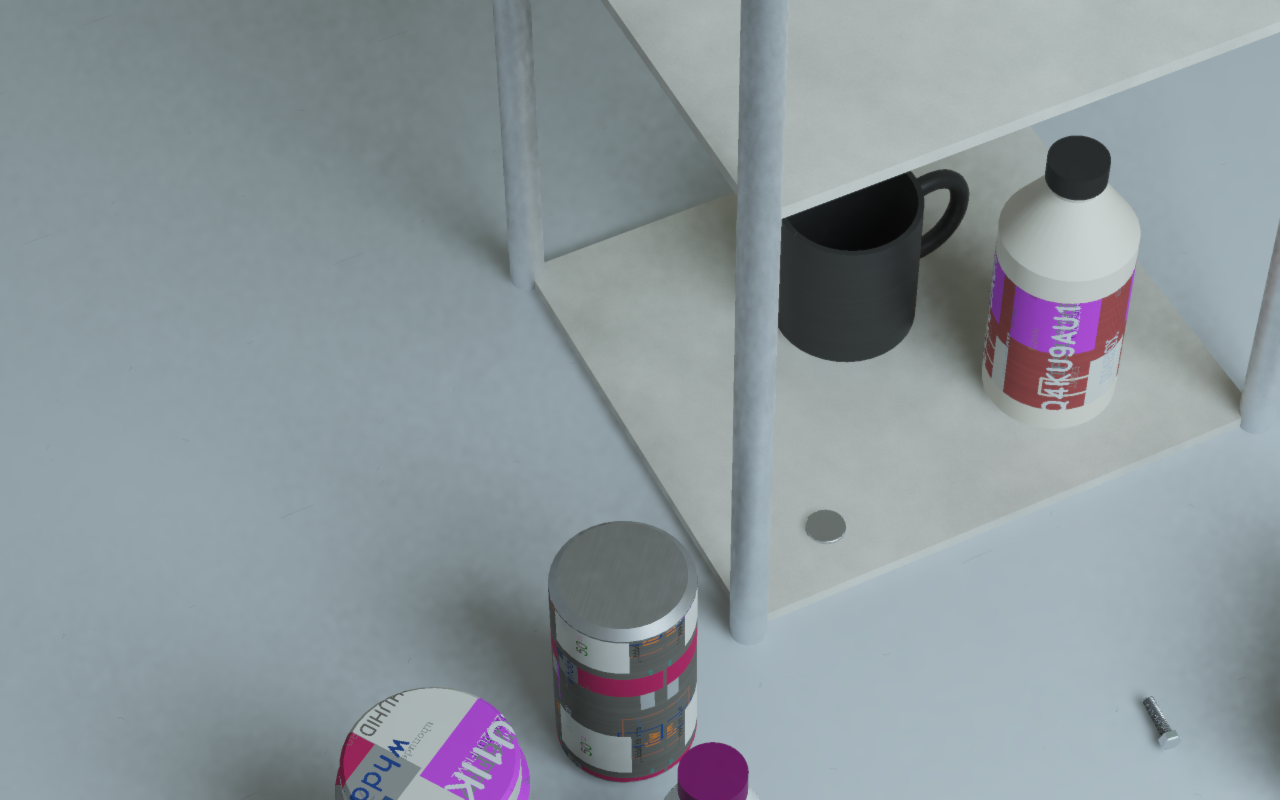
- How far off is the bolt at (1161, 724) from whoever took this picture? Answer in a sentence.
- The distance between the lens and the bolt at (1161, 724) is 4.8 ft.
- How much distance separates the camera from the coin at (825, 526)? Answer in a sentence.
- The depth of the coin at (825, 526) is 5.1 ft.
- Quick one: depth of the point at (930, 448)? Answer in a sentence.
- The range from the camera to the point at (930, 448) is 5.2 ft.
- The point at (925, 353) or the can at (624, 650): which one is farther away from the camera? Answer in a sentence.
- Of the point at (925, 353) and the can at (624, 650), the camera is farther from the point at (925, 353).
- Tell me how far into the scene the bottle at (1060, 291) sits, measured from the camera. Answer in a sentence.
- The estimated depth of the bottle at (1060, 291) from the camera is 4.9 ft.
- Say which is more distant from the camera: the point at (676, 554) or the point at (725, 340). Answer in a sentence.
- In terms of distance to the camera, between the point at (676, 554) and the point at (725, 340) the larger belongs to the point at (725, 340).
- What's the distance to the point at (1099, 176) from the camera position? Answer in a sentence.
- The range from the camera to the point at (1099, 176) is 4.8 ft.
